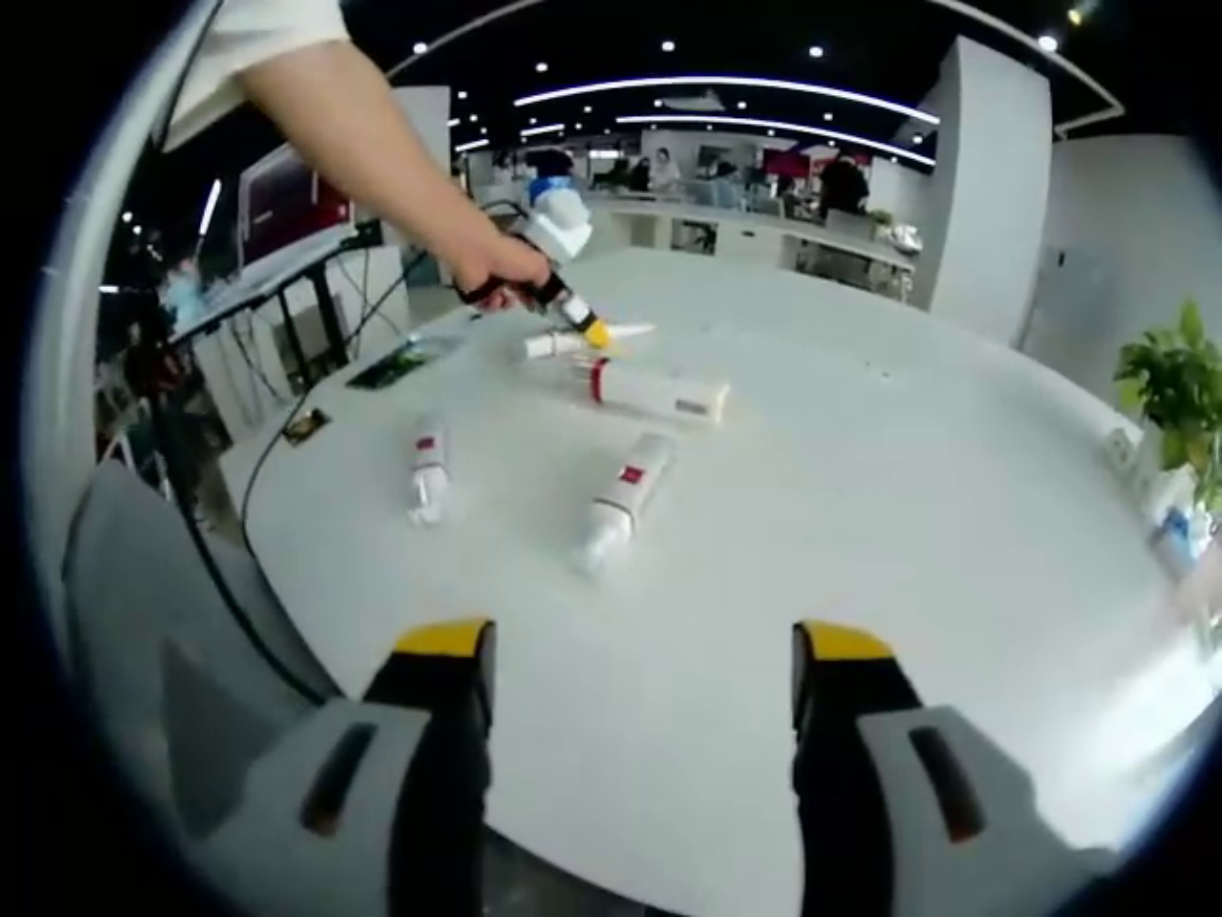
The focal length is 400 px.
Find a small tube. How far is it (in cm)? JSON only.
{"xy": [621, 501], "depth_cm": 24.9}
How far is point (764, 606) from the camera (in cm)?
21.7
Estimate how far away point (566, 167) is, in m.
3.872
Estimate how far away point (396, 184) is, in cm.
23.9
